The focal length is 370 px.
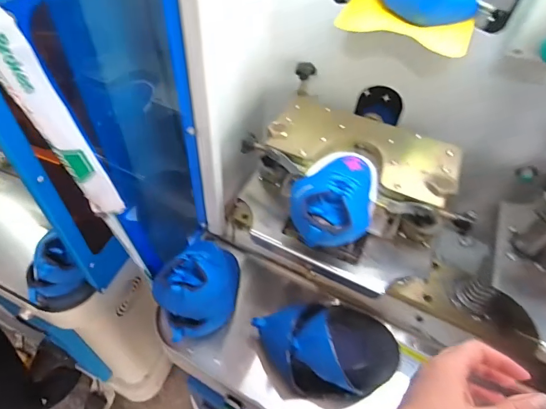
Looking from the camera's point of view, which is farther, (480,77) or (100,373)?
(100,373)

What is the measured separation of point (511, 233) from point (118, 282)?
0.75 m

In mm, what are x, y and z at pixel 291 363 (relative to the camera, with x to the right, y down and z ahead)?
(23, 232, 578)

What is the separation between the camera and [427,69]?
2.028ft

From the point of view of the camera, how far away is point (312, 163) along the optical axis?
1.945ft

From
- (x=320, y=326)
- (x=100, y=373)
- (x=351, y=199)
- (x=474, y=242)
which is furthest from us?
(x=100, y=373)

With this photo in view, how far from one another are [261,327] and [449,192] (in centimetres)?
33.7

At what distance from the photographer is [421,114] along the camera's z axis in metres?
0.67

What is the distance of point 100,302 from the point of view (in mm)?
825

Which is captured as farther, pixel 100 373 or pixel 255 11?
pixel 100 373

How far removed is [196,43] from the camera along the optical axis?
16.49 inches

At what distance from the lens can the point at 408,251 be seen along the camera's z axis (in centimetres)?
61.1

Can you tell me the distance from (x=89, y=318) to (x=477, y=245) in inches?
32.81

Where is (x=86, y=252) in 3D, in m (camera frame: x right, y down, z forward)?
(-0.315, 0.080, 0.596)

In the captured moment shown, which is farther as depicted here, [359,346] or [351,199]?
[359,346]

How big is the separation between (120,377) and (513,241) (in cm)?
103.4

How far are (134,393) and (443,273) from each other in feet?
3.16

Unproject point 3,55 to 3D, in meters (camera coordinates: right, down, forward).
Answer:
(-0.184, -0.101, 0.222)

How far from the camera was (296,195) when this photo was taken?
537 mm

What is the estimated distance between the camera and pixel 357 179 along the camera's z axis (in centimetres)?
55.9

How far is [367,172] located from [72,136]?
0.43 metres

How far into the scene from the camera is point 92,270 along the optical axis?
2.045 feet

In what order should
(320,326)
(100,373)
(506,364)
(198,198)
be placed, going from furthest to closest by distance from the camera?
(100,373) → (198,198) → (320,326) → (506,364)
